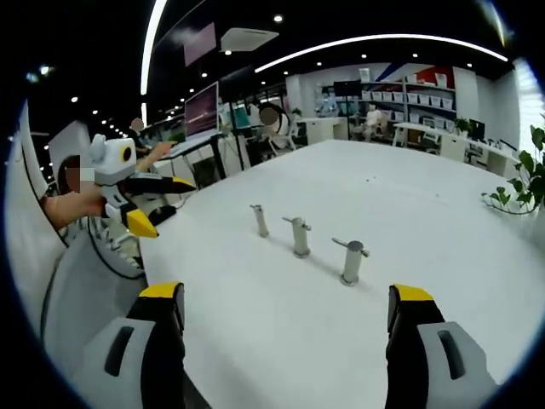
Give me the range from the camera to the spot at pixel x=324, y=104.
Answer: Close to 4324 mm.
Let me know whether the spot at pixel x=305, y=252 is farther from the camera than 500 mm.
Answer: no
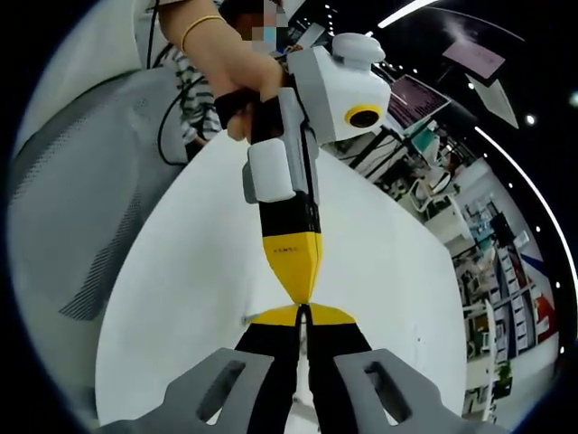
Give me the range from the camera to the spot at pixel x=186, y=174.
Answer: Close to 253 mm.
Let me know whether the spot at pixel x=209, y=161 is farther from the camera than 390 mm.
Answer: no
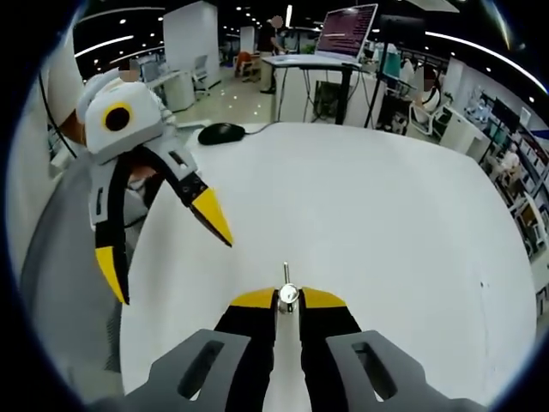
Give me the range from the camera to the spot at pixel x=219, y=215.
Answer: Close to 136 mm.
Let me know whether the spot at pixel x=275, y=190 is farther from the camera than 200 mm.
Answer: yes
